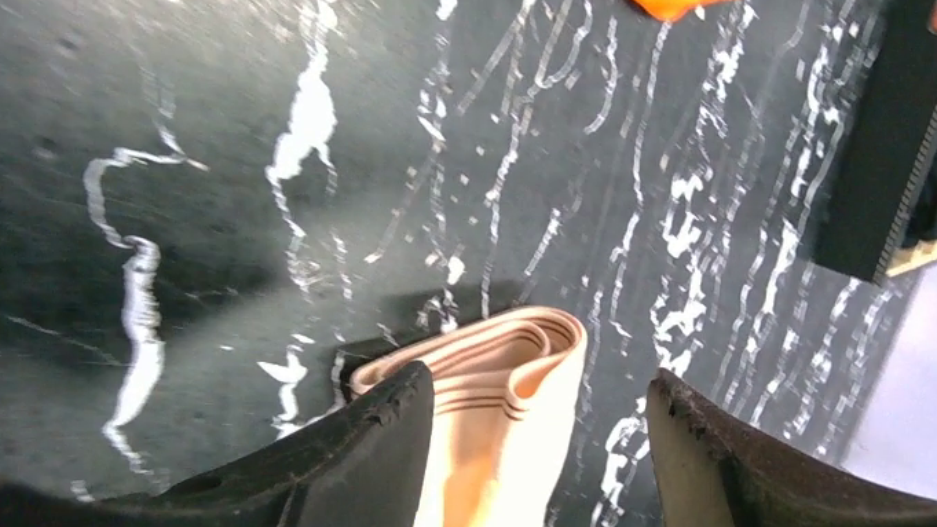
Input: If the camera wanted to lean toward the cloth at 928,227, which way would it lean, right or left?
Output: right
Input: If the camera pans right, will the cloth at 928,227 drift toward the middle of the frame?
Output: yes
